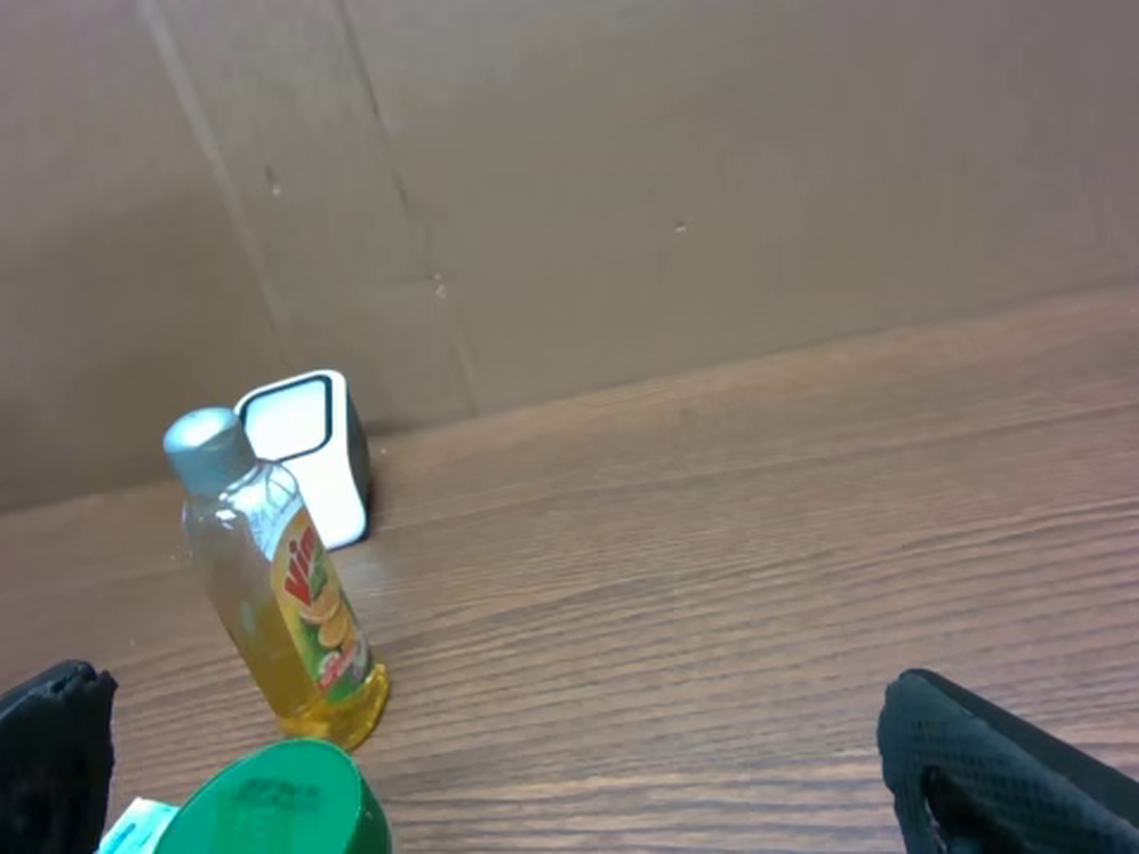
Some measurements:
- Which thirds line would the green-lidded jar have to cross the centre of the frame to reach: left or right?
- right
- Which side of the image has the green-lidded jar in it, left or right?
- left
